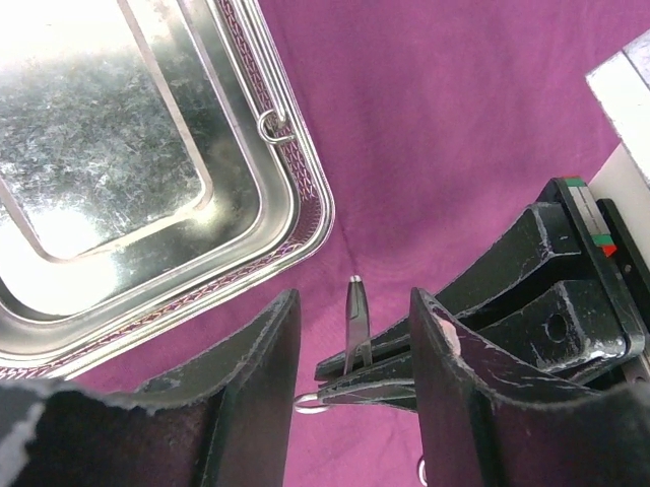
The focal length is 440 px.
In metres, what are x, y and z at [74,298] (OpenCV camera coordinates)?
(-0.131, 0.029, 0.239)

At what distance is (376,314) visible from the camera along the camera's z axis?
32.1cm

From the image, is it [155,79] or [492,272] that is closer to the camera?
[492,272]

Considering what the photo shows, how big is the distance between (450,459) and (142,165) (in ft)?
0.74

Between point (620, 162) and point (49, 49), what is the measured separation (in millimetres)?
259

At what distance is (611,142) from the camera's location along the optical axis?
42.2 centimetres

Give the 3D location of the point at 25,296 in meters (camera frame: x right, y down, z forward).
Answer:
(-0.149, 0.027, 0.230)

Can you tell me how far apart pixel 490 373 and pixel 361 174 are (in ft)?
0.80

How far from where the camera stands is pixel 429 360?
0.321 ft

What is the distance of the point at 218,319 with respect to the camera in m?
0.28

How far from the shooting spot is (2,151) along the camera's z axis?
223 millimetres

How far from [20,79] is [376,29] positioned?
0.696ft

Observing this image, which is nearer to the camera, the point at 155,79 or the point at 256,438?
the point at 256,438

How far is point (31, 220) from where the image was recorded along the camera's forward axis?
22.9 centimetres

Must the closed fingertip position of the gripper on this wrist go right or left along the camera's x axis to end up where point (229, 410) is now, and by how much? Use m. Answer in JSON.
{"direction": "left", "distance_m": 0.024}

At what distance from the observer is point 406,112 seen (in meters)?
0.32

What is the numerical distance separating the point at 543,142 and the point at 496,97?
0.07 m

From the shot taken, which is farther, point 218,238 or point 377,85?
point 377,85

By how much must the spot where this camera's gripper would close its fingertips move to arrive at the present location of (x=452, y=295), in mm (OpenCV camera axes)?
(38, 1, 12)

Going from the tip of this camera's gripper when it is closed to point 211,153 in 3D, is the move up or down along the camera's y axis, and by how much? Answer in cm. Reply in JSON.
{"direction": "up", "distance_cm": 7.2}

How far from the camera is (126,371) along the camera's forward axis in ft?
0.84

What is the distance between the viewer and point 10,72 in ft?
0.73

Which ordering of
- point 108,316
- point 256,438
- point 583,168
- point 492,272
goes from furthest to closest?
1. point 583,168
2. point 108,316
3. point 492,272
4. point 256,438

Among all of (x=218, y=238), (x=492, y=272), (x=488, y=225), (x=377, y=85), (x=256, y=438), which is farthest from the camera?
(x=488, y=225)

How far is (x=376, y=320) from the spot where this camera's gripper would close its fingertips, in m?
0.18

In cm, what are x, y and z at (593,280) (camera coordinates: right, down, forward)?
(7.7, 1.1, 12.0)

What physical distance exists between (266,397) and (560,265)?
0.313 feet
